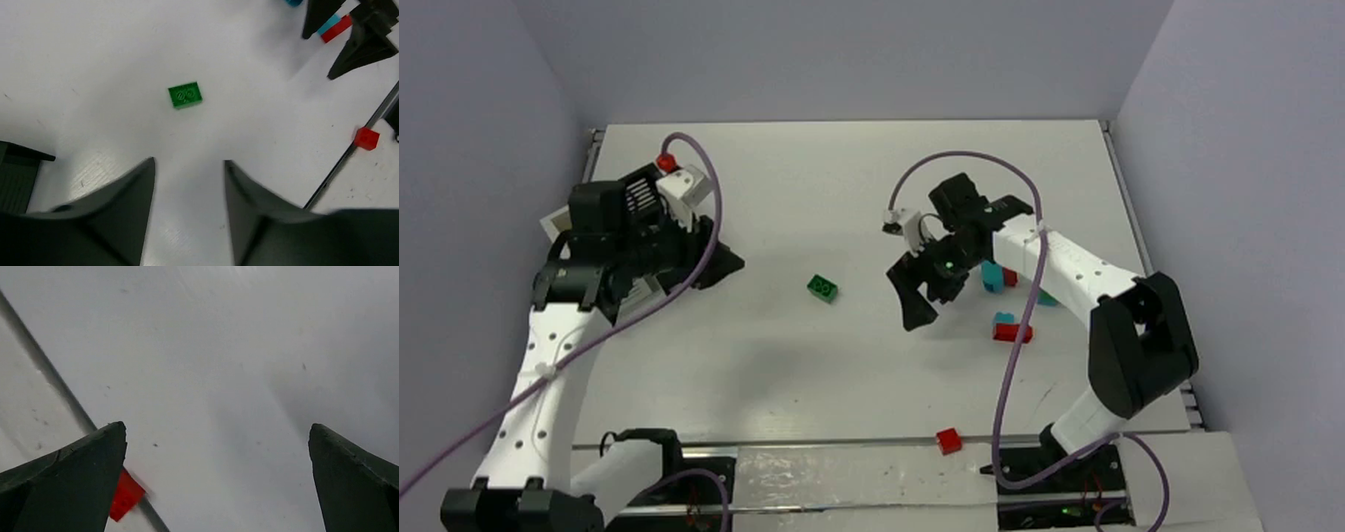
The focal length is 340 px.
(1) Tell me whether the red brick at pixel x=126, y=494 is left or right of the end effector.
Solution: Left, that's it.
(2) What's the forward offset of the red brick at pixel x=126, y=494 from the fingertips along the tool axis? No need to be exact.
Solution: About 38 mm.
